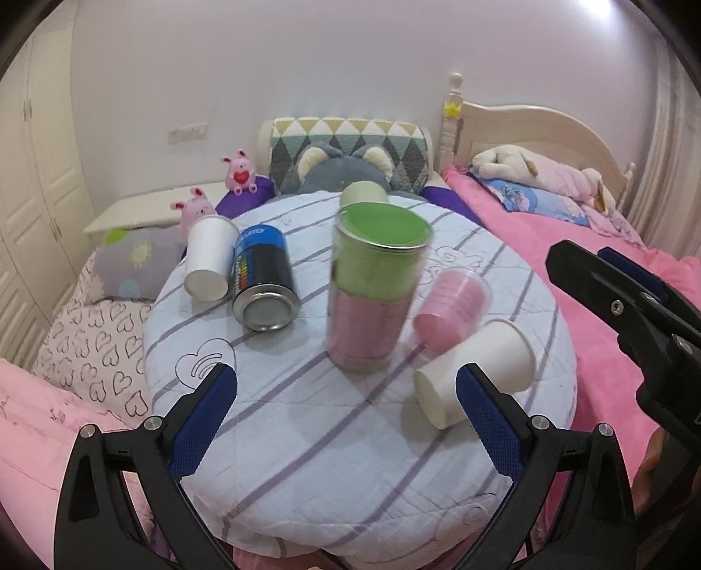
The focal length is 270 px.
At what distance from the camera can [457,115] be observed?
960mm

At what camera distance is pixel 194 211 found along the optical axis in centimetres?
56.0

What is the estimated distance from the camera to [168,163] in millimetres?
1120

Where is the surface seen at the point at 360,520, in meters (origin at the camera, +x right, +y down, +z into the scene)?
(0.011, 0.160, 0.135)

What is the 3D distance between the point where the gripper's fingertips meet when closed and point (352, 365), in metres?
0.10

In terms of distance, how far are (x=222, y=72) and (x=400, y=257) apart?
1.33m

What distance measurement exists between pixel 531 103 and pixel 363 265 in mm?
1565

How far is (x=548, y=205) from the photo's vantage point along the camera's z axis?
928 mm

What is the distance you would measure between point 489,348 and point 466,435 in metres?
0.08

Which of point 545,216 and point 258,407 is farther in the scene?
point 545,216

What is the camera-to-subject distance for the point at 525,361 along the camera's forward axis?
0.17m

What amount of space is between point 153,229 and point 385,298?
1130mm

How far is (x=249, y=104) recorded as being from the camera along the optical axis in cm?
98.0

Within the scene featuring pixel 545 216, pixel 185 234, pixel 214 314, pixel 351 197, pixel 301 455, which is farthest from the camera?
pixel 545 216

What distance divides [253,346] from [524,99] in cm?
159.7

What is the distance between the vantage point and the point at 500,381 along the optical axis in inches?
6.48

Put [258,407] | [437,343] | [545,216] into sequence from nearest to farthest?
[258,407], [437,343], [545,216]

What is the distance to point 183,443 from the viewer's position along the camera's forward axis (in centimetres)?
6.1

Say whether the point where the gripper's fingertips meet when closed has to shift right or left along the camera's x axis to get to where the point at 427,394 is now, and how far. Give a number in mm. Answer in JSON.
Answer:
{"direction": "right", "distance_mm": 62}

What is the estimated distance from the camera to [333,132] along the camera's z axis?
3.209 ft

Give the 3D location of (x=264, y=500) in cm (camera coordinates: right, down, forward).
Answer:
(-5.7, 15.1, 14.1)

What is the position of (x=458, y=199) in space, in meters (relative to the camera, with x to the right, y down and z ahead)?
(0.431, -0.334, 0.919)

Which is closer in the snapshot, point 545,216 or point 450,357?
point 450,357

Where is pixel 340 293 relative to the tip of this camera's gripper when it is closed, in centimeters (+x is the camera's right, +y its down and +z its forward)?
(-0.3, -3.1, 5.7)

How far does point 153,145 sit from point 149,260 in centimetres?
75.7

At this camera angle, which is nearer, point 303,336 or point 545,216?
point 303,336

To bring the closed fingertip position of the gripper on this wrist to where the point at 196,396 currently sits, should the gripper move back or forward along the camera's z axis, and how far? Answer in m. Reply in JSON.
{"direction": "back", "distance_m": 0.050}
